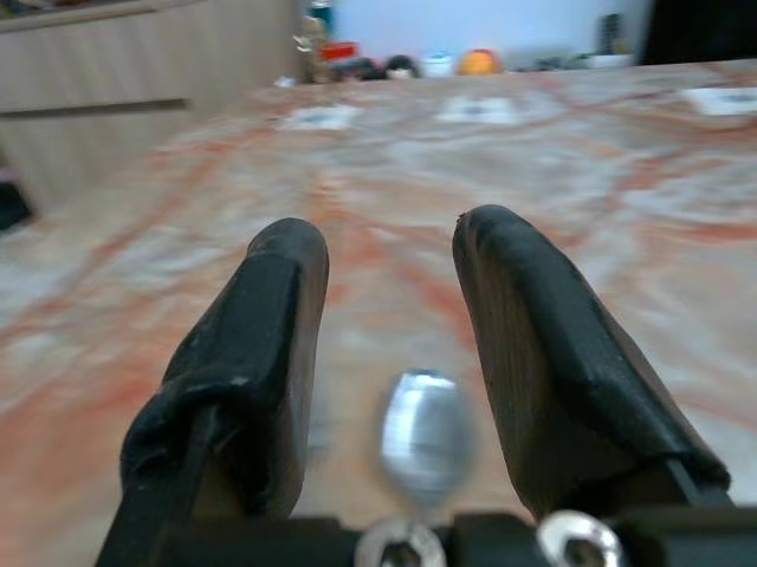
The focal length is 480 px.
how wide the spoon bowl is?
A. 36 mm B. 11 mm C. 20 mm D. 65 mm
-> A
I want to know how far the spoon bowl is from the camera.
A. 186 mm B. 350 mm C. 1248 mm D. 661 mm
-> A
